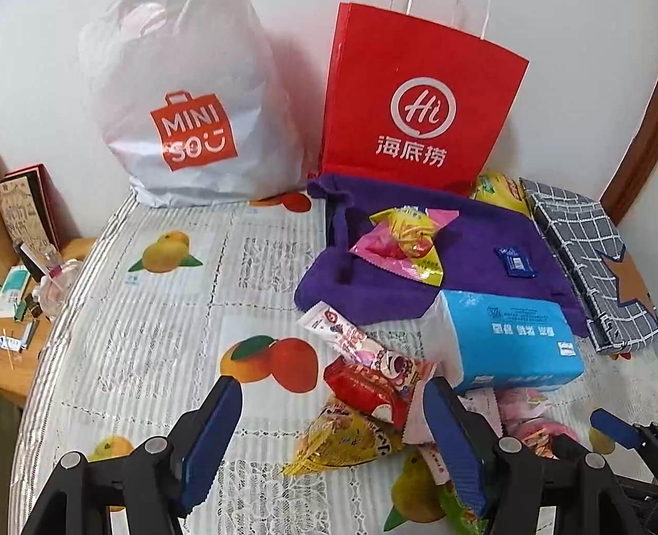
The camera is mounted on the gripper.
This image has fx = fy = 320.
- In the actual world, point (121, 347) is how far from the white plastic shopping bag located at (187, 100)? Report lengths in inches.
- About 10.0 inches
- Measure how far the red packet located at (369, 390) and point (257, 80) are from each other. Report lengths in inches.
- About 12.1 inches
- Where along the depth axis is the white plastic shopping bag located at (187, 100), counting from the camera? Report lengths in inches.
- About 11.0 inches
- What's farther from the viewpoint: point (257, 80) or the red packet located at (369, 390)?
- Point (257, 80)
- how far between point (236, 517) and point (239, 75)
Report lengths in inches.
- About 14.8 inches
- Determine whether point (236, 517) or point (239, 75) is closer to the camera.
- Point (236, 517)
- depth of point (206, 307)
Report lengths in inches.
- About 11.1 inches
